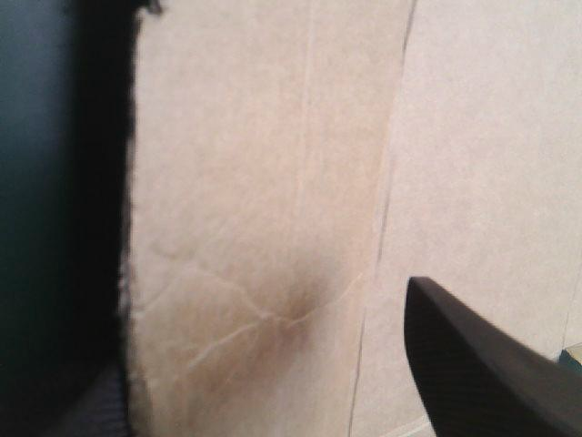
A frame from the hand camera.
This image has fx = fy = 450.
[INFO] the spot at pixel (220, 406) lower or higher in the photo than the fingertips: lower
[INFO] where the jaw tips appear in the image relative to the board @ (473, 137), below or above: below
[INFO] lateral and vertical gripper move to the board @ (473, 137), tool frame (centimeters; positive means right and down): 7, -3
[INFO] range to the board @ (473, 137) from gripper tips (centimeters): 11
